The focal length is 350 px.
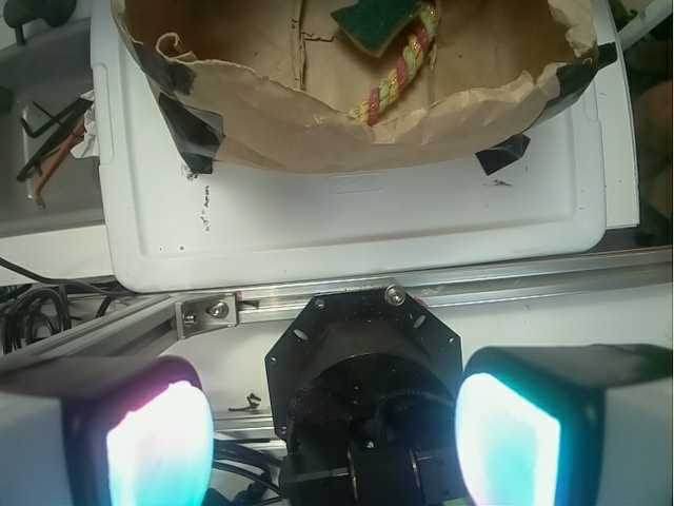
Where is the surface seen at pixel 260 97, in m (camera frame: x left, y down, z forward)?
(0.025, -0.066, 0.141)

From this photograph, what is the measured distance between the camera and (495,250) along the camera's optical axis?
26.8 cm

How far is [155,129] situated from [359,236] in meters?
0.188

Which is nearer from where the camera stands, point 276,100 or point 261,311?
point 276,100

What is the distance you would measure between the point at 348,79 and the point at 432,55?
66mm

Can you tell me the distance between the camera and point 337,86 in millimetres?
256

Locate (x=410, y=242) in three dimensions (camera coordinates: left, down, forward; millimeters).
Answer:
(-70, -12, 271)

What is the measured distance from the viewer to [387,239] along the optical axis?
0.273 m

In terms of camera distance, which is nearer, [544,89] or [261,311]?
[544,89]

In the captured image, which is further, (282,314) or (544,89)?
(282,314)

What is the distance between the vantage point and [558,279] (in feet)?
0.896

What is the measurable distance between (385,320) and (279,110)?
0.575 ft

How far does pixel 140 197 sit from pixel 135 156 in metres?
0.034

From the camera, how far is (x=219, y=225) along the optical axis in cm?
27.9

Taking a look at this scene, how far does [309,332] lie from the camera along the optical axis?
27.2 centimetres

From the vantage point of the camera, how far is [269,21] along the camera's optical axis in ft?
0.831

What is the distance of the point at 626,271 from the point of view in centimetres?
26.8

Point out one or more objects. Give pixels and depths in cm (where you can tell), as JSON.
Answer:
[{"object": "metal rail", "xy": [421, 289]}, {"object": "white plastic lid", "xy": [370, 210], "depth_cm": 27.2}, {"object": "twisted rope", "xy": [396, 74]}, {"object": "green sponge", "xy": [373, 23], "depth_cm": 22.1}, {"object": "open brown paper bag", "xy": [317, 142], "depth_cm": 15.6}]
